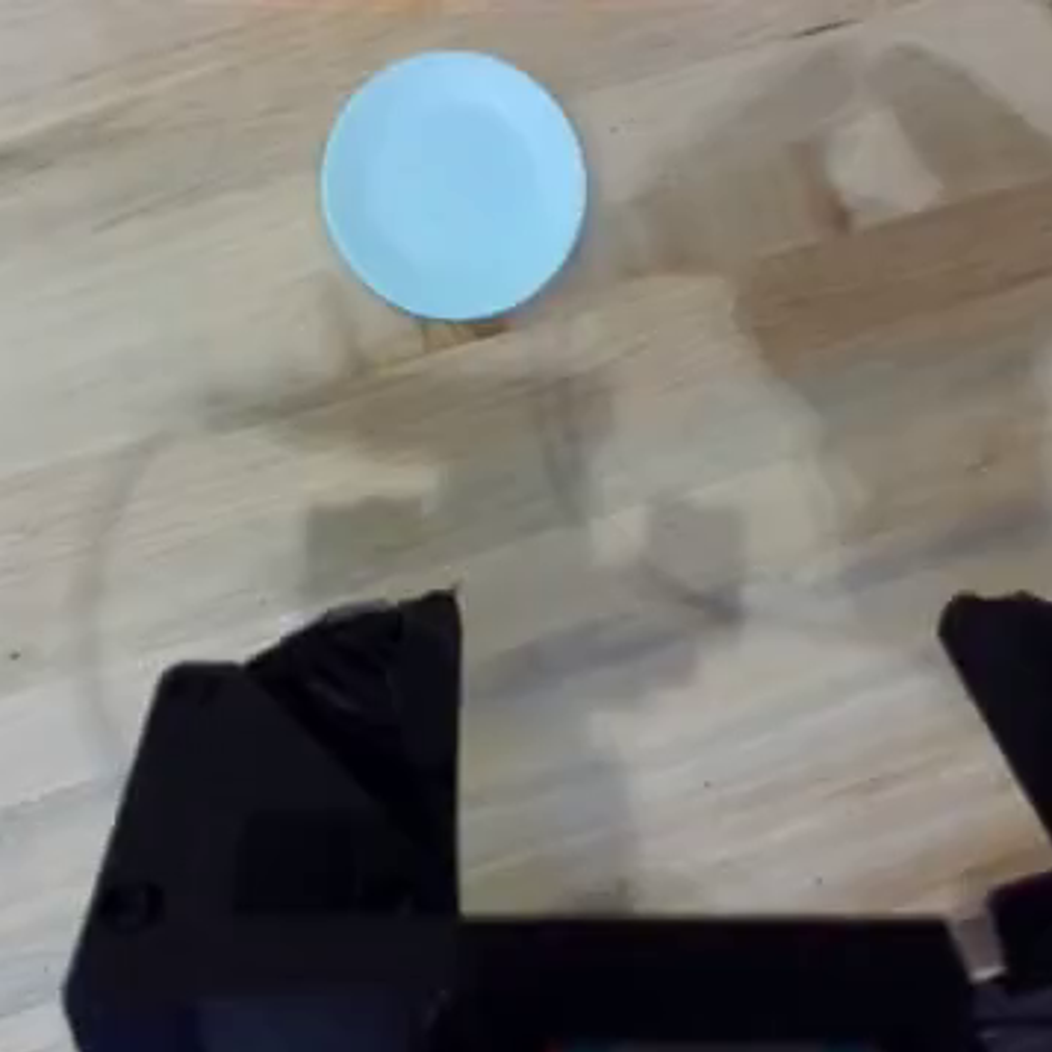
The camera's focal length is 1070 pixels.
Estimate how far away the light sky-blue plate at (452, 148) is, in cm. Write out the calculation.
Real size ≈ 11.4 cm
Edge pixels: (322, 187), (584, 187)
Size in the image = 584 - 322 = 262 px
Depth = focal length * real size / size in the image = 1070 * 11.4 / 262 = 46.6 cm
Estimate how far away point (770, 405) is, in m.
0.490
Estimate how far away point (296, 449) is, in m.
0.475
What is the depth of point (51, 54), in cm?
45.8
